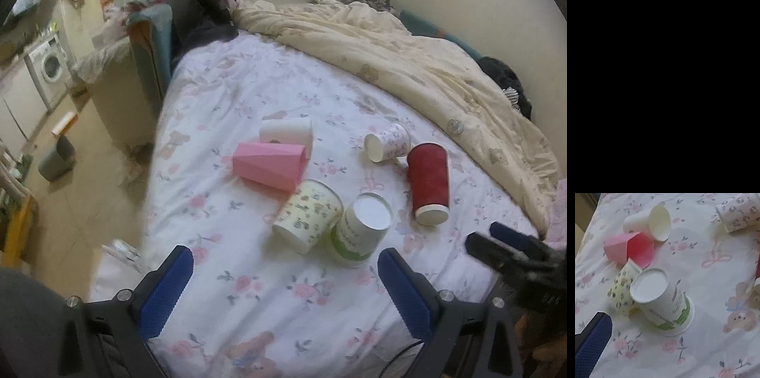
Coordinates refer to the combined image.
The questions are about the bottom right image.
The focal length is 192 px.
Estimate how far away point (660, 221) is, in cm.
36.7
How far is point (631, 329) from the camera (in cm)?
27.8
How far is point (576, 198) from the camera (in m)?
0.82
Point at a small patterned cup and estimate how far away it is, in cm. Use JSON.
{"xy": [740, 211], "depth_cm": 29.7}
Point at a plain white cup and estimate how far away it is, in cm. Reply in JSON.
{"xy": [650, 221], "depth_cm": 33.6}
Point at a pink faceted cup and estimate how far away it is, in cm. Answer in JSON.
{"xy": [629, 248], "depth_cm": 31.2}
